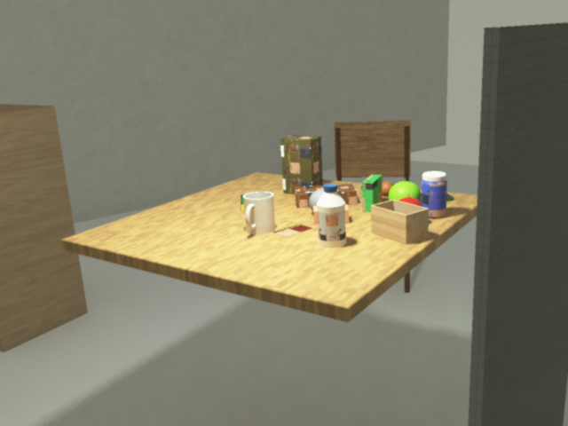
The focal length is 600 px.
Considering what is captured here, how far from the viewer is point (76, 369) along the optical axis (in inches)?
101.07

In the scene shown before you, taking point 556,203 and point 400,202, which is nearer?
point 556,203

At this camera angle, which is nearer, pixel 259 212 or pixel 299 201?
pixel 259 212

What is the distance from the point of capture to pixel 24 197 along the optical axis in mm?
2734

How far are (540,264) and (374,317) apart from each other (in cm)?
178.4

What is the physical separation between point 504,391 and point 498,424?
56 mm

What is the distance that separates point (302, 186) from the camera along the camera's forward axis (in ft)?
5.607

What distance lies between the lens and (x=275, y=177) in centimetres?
200.3

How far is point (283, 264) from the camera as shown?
1240mm

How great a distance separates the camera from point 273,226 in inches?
57.17

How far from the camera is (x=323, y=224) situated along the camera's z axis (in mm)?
1310

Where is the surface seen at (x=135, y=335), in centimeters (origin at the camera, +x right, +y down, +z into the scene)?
(-71.0, 58.3, 284.5)

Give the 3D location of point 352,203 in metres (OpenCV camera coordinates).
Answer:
(0.189, -0.026, 1.639)

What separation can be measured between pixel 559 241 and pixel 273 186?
874 millimetres

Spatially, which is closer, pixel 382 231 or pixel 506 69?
pixel 506 69

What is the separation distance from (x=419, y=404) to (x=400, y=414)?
0.095 m

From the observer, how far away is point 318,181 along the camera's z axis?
5.794ft
